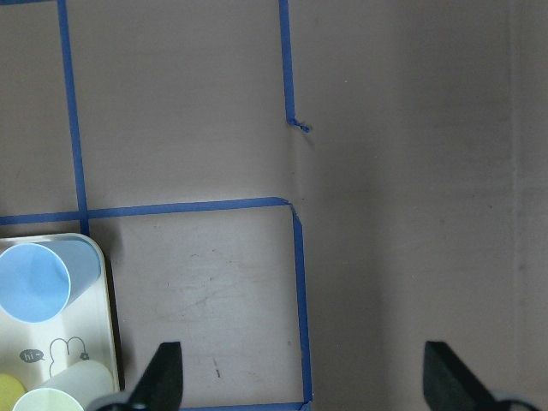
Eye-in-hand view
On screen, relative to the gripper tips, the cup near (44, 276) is higher.
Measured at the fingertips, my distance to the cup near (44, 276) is 38.3cm.
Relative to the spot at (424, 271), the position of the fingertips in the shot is lower.
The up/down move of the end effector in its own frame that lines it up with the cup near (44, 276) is 4.9cm down.
